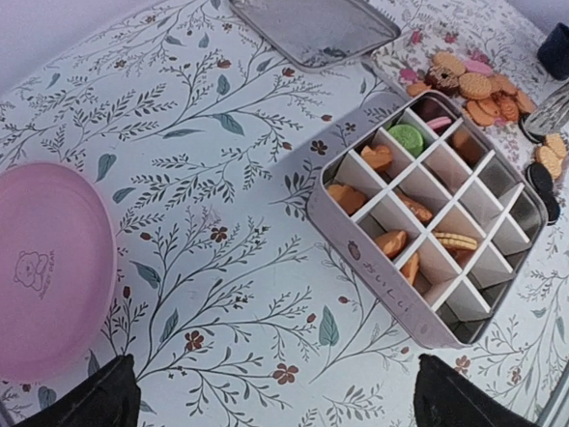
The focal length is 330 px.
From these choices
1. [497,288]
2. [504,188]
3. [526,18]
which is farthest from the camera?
[526,18]

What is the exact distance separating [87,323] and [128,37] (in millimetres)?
345

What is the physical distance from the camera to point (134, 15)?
36.9 centimetres

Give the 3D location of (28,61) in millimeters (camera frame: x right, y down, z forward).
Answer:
(-337, -202, 311)

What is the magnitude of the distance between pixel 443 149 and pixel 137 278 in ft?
0.956

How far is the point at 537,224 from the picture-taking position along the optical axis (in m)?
0.260

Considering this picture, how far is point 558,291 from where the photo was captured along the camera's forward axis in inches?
11.39

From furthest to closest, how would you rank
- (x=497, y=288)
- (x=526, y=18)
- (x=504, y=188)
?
(x=526, y=18) → (x=504, y=188) → (x=497, y=288)

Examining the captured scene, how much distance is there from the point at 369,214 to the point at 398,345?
11.6cm

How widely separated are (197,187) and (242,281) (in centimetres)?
9.3

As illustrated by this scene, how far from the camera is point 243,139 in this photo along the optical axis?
31.0 centimetres

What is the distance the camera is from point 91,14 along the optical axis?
0.337 m

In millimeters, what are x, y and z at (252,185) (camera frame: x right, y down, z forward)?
(-28, -25, 292)

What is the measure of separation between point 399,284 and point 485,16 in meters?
0.605

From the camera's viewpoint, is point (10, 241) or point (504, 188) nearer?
point (10, 241)

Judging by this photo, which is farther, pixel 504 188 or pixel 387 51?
pixel 387 51

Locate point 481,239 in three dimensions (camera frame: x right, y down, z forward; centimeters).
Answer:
(16.7, 2.2, 24.5)

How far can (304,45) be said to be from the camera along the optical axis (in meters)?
0.367

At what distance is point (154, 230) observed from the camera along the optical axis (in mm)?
267

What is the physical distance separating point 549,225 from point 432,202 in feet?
0.586

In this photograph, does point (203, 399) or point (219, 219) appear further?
point (219, 219)

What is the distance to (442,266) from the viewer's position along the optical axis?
238 mm

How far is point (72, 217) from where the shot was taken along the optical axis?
25.4cm
